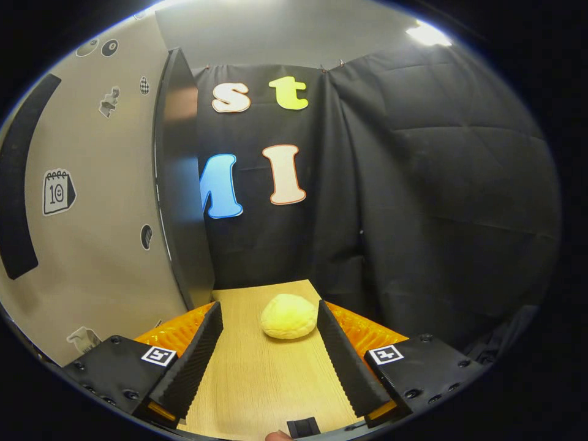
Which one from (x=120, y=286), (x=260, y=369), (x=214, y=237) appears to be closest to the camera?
(x=120, y=286)

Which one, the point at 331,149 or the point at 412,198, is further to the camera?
the point at 331,149

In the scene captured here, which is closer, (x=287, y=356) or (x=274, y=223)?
(x=287, y=356)

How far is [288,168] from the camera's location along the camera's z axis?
82.1 centimetres

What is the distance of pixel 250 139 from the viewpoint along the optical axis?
0.759m

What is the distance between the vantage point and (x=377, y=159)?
745mm

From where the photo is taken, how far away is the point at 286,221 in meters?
0.847

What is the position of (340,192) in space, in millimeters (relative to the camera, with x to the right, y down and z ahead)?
(213, -142, 863)

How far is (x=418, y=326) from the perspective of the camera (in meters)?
0.595

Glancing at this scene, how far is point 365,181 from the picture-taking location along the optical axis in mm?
809

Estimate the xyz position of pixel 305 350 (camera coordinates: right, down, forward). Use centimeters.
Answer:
(4.3, 37.0, 39.5)

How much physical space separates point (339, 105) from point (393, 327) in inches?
48.30

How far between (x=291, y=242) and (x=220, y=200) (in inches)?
14.57

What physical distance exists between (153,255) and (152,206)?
0.092 meters

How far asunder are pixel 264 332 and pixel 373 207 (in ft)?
2.207

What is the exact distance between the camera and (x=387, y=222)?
2.444ft

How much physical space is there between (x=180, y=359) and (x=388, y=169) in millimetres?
849

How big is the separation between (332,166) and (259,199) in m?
0.367

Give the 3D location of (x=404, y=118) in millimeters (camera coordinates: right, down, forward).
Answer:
(458, -457, 597)

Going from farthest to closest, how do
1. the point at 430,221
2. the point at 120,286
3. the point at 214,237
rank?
the point at 214,237 > the point at 430,221 > the point at 120,286

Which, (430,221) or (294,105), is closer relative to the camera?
(430,221)

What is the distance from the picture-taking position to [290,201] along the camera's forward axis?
2.750 ft

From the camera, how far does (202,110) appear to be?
678 millimetres
